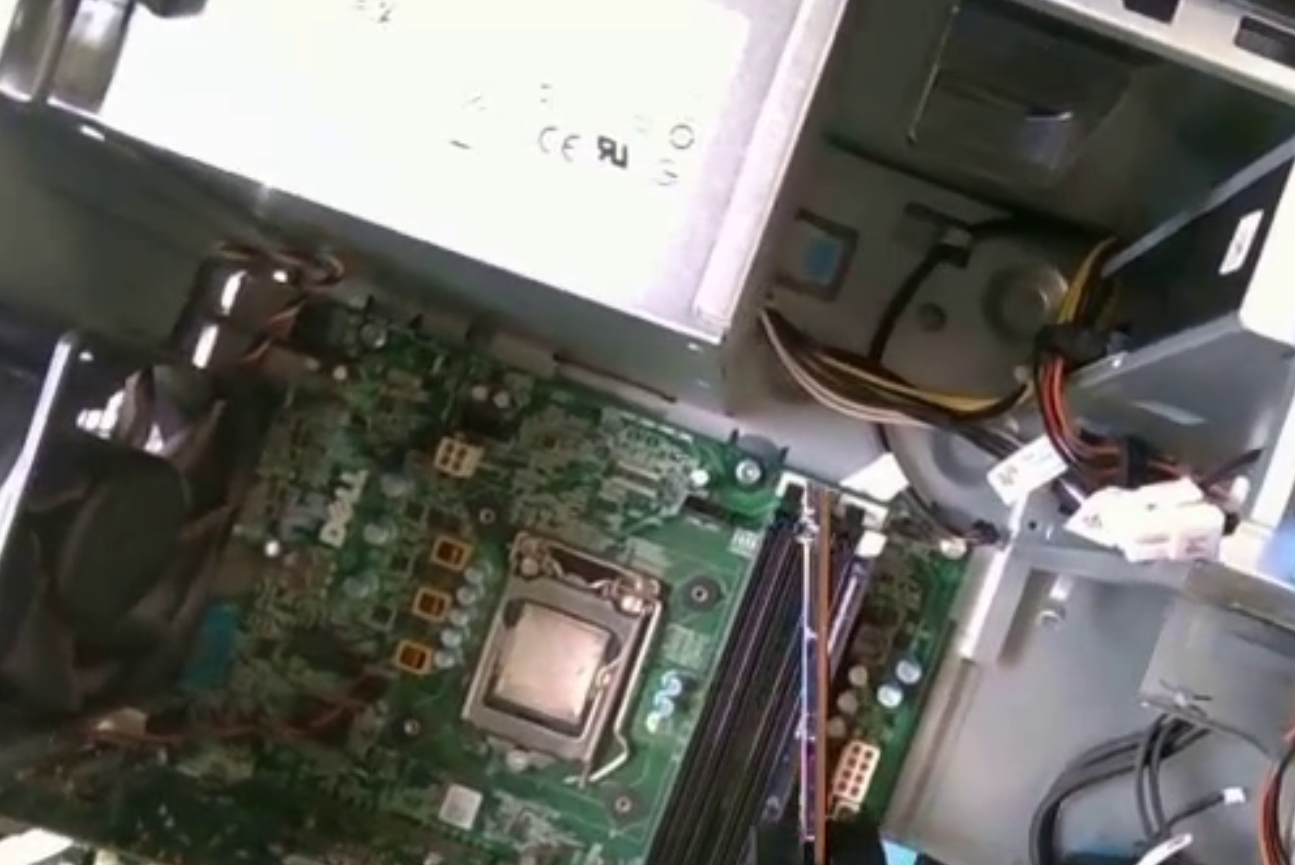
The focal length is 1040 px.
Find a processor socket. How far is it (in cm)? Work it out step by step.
Position in the image: (578, 618)
Endpoints: (525, 745), (592, 561)
Span in the image = sqrt((592 - 525)^2 + (745 - 561)^2) = 196 px
Actual span ≈ 6.5 cm
Distance = focal length * actual span / span in the image = 1040 * 6.5 / 196 = 34.5 cm
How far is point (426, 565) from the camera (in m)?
0.342
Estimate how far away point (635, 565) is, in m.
0.342
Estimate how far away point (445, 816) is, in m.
0.346
